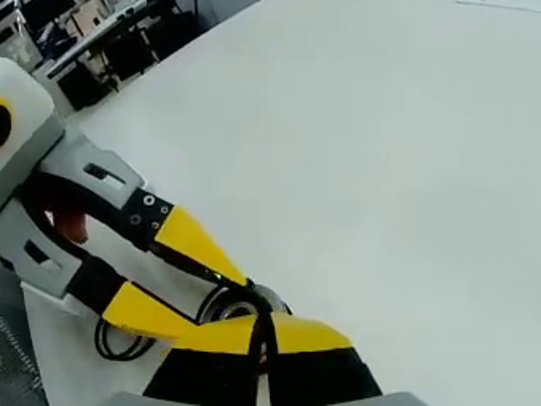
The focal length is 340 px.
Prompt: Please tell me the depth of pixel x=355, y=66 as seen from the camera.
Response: The depth is 299 mm.

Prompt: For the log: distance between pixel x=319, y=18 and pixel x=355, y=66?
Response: About 190 mm, straight-line.

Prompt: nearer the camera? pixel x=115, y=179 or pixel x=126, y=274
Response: Pixel x=115, y=179 is the nearer one.

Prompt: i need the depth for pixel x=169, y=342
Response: The camera is 170 mm from pixel x=169, y=342.

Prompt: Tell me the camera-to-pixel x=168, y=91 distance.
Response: Depth: 432 mm.

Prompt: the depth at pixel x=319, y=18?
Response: Pixel x=319, y=18 sits about 433 mm away.

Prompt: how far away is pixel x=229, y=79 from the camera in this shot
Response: 383 mm or so.

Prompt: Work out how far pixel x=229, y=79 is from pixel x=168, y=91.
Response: Roughly 104 mm.

